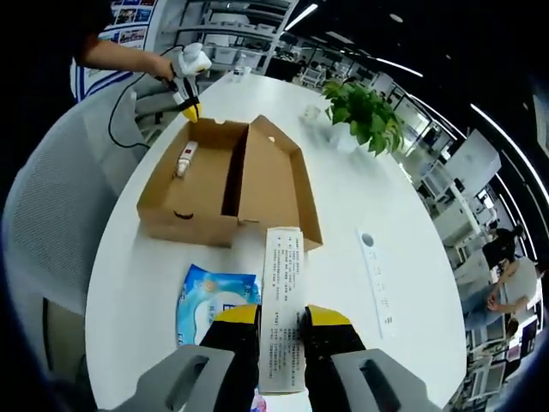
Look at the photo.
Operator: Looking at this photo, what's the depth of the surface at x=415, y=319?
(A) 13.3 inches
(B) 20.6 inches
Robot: A
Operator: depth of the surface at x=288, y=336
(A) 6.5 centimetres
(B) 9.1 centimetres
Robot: B
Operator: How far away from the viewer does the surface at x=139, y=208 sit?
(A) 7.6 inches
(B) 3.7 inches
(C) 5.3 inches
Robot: A
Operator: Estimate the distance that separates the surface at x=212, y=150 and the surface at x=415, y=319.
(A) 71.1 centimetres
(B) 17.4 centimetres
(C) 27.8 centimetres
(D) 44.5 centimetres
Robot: A
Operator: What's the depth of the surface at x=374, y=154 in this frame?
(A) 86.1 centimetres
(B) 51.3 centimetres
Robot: A
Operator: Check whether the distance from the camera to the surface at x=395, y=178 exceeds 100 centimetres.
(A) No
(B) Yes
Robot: A
